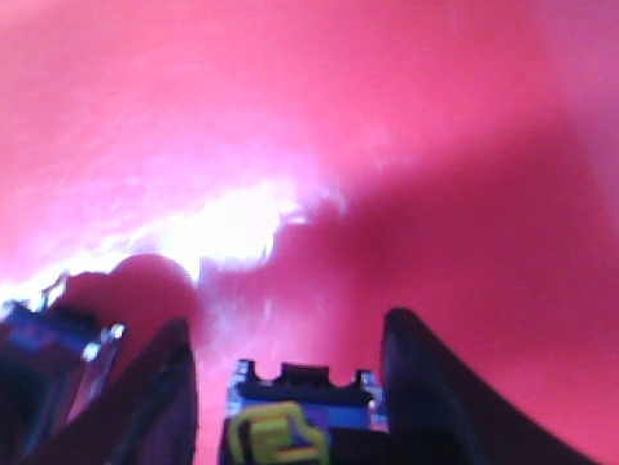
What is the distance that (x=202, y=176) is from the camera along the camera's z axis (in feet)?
0.591

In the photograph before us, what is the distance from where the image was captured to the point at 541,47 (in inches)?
6.60

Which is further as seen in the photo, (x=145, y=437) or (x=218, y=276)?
(x=218, y=276)

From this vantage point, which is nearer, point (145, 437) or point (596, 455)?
point (145, 437)

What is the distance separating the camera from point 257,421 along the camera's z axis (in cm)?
10.5

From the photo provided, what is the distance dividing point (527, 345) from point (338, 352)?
51 mm

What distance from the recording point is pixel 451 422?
80 mm

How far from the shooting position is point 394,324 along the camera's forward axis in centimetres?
10.9

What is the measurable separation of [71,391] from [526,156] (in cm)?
13.3

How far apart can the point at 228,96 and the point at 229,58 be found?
0.011m

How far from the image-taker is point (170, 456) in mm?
93

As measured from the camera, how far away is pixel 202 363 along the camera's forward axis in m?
0.186

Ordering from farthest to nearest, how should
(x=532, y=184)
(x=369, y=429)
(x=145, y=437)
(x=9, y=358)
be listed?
(x=532, y=184) → (x=9, y=358) → (x=369, y=429) → (x=145, y=437)

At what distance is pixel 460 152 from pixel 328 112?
0.038 m

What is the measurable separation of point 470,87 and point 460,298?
2.27 inches

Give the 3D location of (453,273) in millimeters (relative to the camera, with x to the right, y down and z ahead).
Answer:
(40, 11, 178)

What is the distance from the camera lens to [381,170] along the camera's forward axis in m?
0.175

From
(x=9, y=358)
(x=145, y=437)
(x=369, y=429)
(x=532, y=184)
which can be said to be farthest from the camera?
(x=532, y=184)

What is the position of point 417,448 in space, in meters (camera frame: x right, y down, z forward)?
(0.016, 0.032, 0.096)

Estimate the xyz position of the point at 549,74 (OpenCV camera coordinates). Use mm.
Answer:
(63, -42, 168)

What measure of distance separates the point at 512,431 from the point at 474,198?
104 millimetres

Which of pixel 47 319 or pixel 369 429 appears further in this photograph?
pixel 47 319

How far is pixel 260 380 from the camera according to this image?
0.381ft
